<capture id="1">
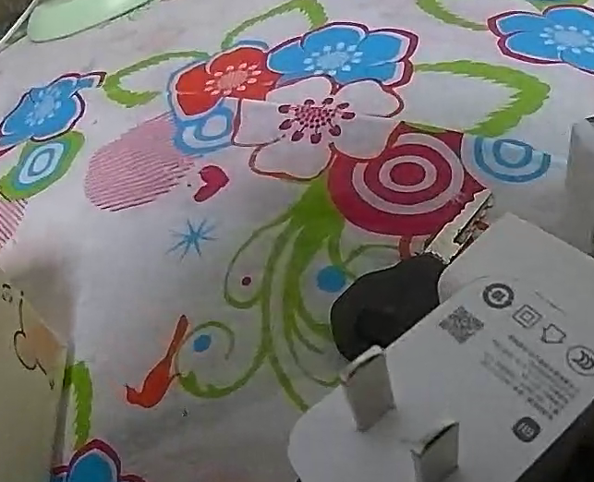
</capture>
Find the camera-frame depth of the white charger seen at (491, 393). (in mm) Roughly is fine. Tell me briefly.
The white charger seen at (491, 393) sits about 75 mm away.

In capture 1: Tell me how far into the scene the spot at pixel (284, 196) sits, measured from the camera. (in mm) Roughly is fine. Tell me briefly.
198 mm.

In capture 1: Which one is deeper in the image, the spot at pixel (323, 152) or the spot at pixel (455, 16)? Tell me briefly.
The spot at pixel (455, 16) is further.

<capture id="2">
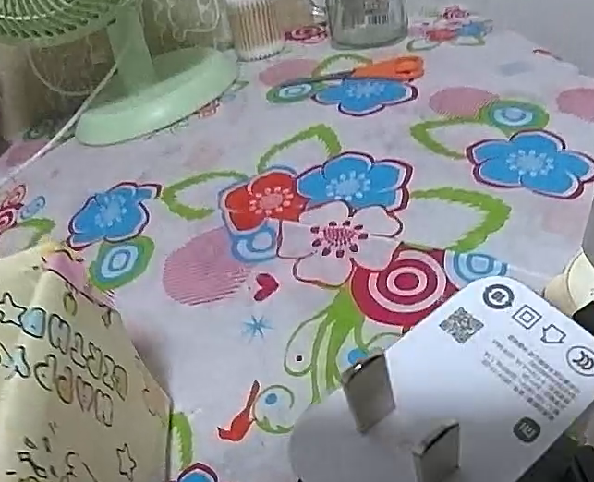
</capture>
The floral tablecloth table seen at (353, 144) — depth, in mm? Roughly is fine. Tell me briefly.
Estimated at 390 mm.

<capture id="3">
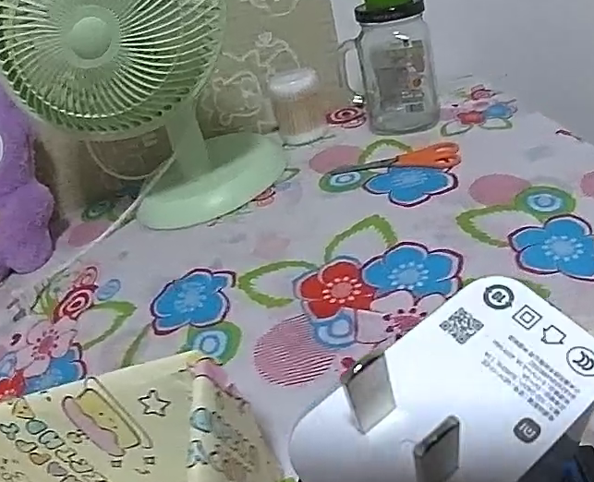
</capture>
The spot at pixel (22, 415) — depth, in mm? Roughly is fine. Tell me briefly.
Looks like 253 mm.

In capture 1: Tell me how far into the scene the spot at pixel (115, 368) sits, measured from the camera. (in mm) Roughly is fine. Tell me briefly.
Roughly 165 mm from the viewpoint.

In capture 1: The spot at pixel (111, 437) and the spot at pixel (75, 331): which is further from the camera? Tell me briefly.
Farther: the spot at pixel (75, 331)

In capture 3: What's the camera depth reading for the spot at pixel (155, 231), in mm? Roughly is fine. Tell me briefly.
575 mm.

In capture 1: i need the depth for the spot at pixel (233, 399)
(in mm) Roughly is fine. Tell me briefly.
147 mm.

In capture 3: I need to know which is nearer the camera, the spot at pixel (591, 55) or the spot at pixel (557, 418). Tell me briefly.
Looks like the spot at pixel (557, 418).

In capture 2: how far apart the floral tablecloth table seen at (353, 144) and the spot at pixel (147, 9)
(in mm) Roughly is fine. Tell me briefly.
~364 mm

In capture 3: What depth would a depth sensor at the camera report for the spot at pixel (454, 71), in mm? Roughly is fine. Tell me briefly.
Maybe 731 mm.

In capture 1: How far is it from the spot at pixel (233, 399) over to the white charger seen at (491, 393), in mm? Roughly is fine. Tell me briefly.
The distance is about 88 mm.

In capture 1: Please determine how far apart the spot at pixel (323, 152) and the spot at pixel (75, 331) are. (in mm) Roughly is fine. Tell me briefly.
Roughly 108 mm.

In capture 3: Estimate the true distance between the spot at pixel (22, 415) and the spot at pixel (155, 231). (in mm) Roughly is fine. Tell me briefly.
Estimated: 335 mm.

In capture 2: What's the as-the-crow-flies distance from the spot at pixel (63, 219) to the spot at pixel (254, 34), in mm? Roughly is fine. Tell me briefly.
They're about 280 mm apart.

